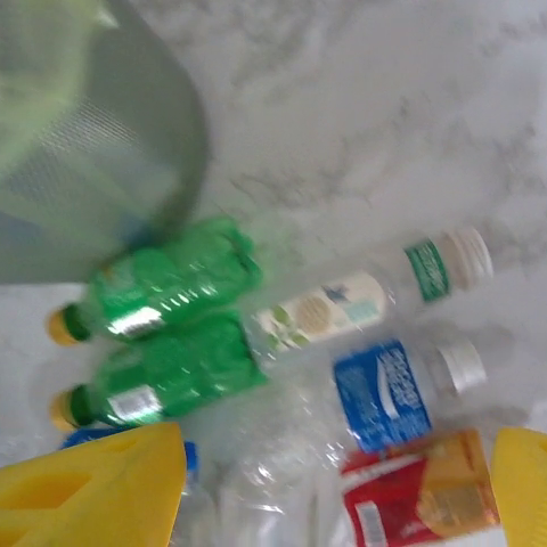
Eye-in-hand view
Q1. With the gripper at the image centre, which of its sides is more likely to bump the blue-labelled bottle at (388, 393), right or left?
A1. right

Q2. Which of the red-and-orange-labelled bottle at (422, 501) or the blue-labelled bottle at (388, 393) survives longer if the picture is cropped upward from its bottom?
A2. the blue-labelled bottle

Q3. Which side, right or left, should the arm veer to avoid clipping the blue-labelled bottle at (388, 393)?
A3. left

